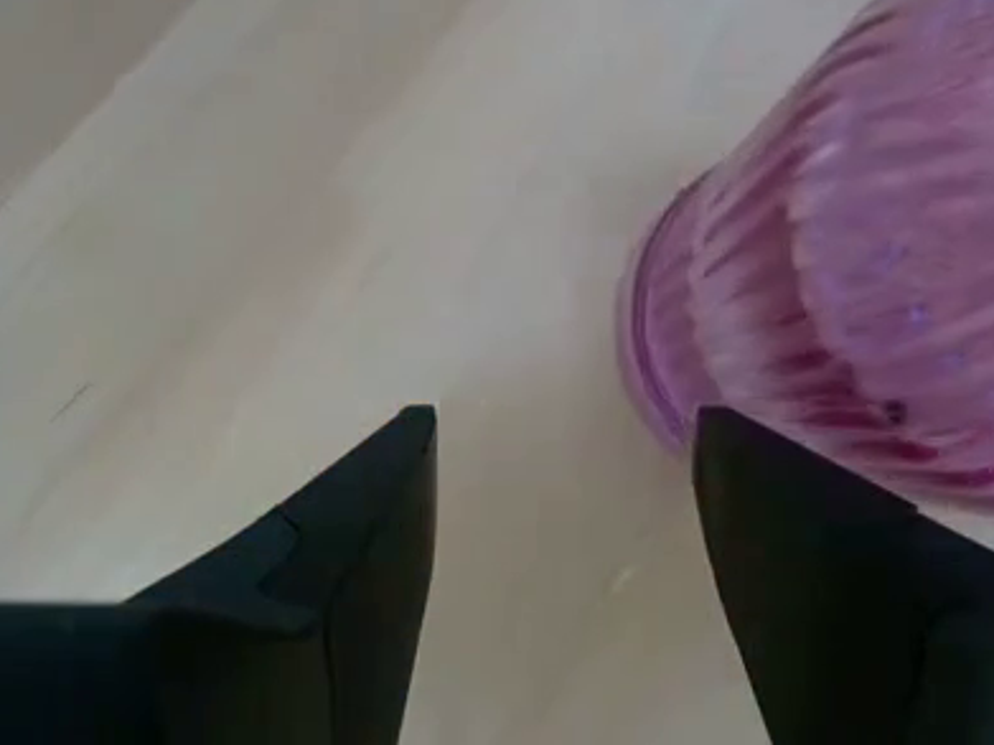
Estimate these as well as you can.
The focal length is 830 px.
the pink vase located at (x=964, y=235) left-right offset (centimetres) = right: 3.5
